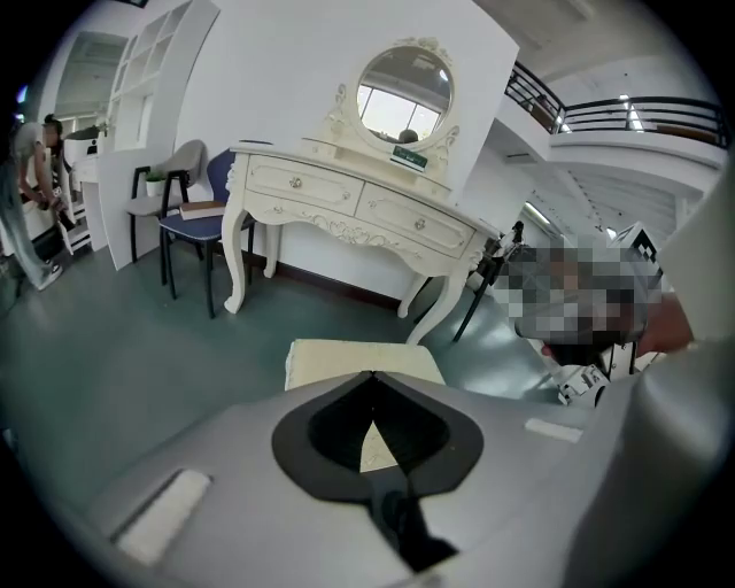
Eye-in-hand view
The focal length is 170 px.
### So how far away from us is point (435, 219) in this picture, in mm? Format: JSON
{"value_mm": 495}

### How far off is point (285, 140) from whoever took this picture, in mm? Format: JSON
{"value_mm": 674}

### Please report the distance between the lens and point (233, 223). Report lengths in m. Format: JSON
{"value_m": 0.519}

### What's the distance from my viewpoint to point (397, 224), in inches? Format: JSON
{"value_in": 20.7}

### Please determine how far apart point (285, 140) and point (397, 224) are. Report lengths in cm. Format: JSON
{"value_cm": 79.2}

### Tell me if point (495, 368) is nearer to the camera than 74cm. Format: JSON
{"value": false}

